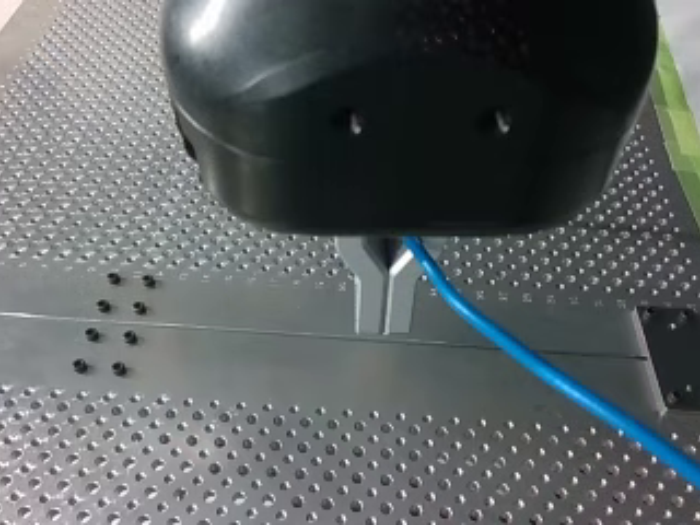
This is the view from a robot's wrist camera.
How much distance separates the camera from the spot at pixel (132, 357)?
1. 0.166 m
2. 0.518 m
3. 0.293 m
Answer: 2
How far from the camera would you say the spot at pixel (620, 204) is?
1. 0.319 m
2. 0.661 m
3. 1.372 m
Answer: 2
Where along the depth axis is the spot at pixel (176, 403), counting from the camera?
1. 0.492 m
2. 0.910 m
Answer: 1
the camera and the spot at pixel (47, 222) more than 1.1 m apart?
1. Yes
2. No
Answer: 2
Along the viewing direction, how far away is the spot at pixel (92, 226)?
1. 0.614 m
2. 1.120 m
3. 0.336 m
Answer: 1
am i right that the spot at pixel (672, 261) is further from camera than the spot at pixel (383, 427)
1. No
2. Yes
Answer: 2
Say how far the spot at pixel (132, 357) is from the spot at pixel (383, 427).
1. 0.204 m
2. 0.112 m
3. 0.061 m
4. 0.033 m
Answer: 1
